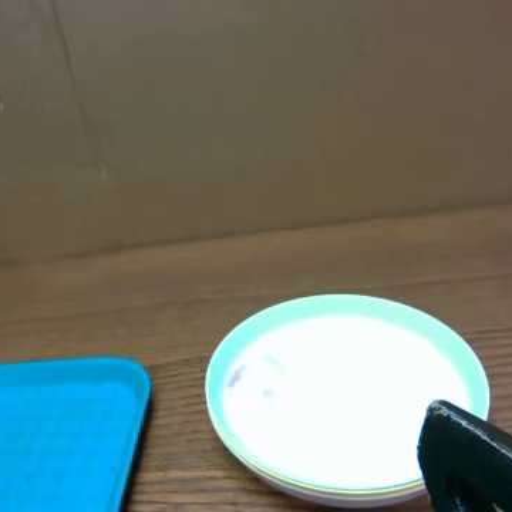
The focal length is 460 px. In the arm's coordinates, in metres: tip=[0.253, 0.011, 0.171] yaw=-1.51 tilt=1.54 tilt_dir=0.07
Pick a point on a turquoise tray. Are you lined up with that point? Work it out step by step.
Turquoise tray: at (60, 410)
Spot straight below the gripper: below the picture
Error right in the picture ≈ -0.146 m
Error up in the picture ≈ 0.207 m
Picture right, in the arm's axes = (cos(yaw), sin(yaw)) = (cos(-1.51), sin(-1.51)) = (0.061, -0.998)
Picture up, in the arm's axes = (-sin(yaw), cos(yaw)) = (0.998, 0.061)
Move = error right * picture right + error up * picture up = -0.146 * (0.061, -0.998) + 0.207 * (0.998, 0.061) = (0.198, 0.158) m
Goal = tip + move = (0.253, 0.011) + (0.198, 0.158) = (0.451, 0.169) m
Length of the move = sqrt(0.198^2 + 0.158^2) = 0.253 m
Lined up (within 0.02 m)? 0.253 >= 0.02, so no
